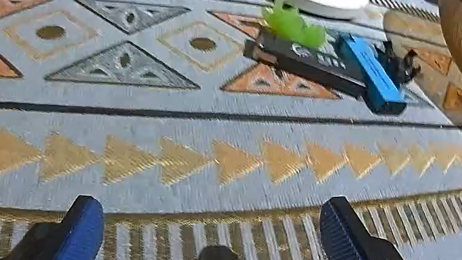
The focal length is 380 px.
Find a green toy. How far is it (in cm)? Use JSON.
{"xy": [285, 21], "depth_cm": 26.3}
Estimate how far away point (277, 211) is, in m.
0.17
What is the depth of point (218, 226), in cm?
15.4
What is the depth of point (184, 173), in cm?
16.9
